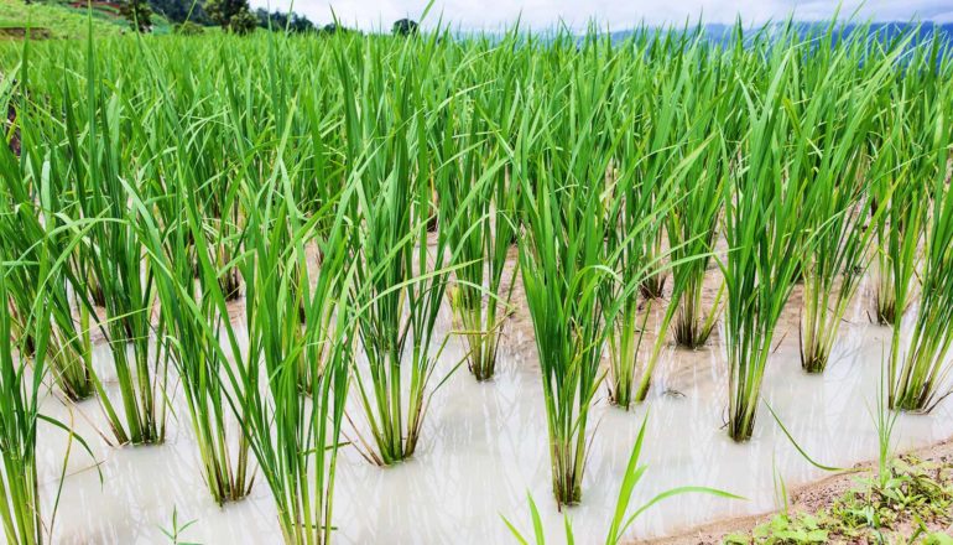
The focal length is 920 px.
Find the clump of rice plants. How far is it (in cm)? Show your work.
Pixel: (568, 255)
Endpoints: (564, 40), (568, 501)
Apparent span = √((568 − 564)² + (501 − 40)²) = 461 px
Real span ≈ 66.0 cm
Distance from the camera = focal length × real span / apparent span = 920 × 66.0 / 461 = 131.7 cm
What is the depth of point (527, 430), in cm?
148.1
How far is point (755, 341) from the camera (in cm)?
138.7
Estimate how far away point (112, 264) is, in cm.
138.1
